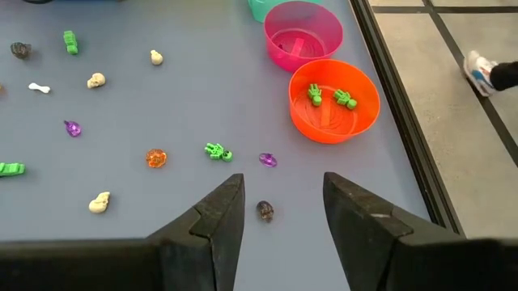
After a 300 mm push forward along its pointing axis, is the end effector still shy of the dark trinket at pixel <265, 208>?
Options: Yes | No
No
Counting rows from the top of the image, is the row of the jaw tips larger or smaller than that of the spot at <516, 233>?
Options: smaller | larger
smaller
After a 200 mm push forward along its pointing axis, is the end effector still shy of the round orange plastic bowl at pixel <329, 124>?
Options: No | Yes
Yes
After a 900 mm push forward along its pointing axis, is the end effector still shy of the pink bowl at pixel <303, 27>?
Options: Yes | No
No
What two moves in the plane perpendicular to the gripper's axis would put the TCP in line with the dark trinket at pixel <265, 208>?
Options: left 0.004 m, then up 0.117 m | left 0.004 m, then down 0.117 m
left 0.004 m, then down 0.117 m
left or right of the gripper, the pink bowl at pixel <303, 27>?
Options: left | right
right
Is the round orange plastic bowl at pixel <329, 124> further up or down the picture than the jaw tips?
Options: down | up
up
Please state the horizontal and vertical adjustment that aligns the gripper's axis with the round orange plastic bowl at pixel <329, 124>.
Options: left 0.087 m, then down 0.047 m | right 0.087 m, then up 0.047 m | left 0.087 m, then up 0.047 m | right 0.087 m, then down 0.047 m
right 0.087 m, then down 0.047 m
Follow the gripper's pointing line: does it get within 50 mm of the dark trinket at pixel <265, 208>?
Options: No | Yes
No
